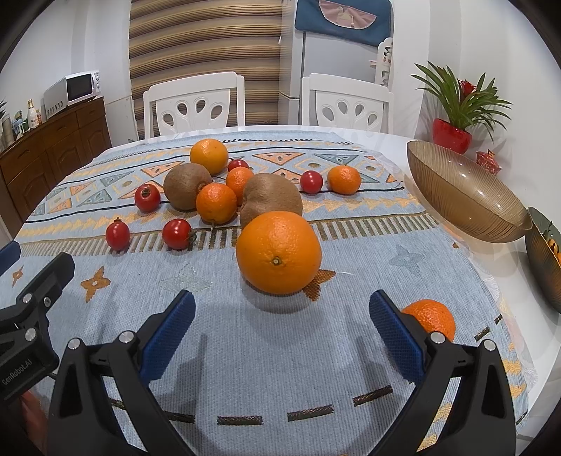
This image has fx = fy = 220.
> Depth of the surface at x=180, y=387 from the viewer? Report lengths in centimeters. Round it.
10 centimetres
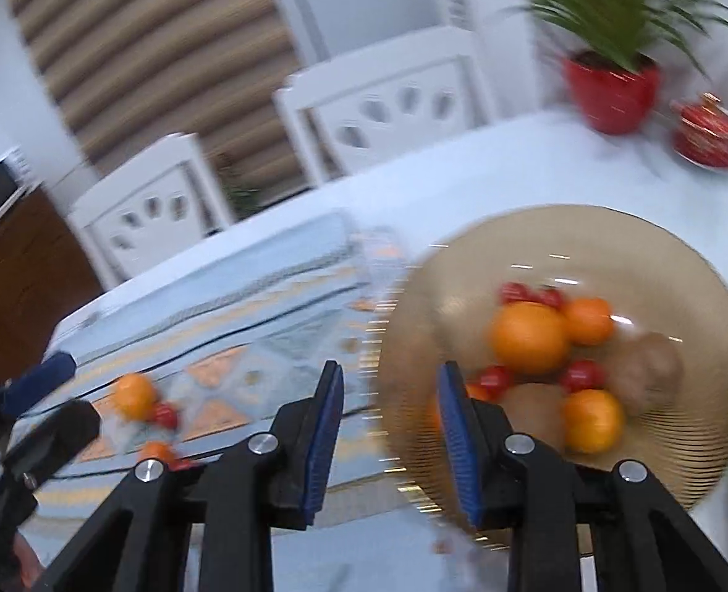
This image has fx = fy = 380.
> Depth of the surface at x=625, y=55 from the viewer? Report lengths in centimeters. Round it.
35 centimetres
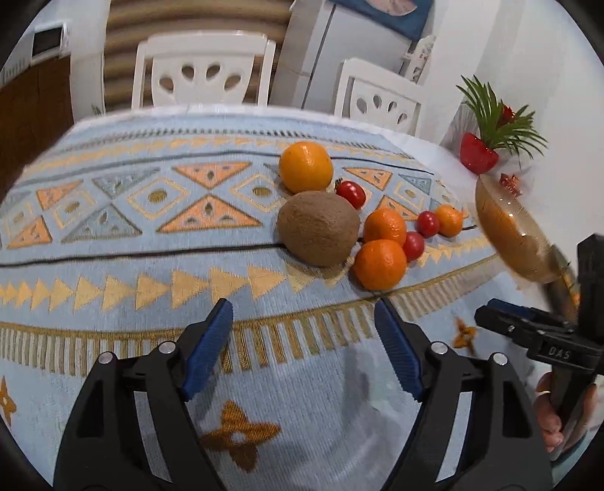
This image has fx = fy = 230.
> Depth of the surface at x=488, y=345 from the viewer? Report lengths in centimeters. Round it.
16 centimetres
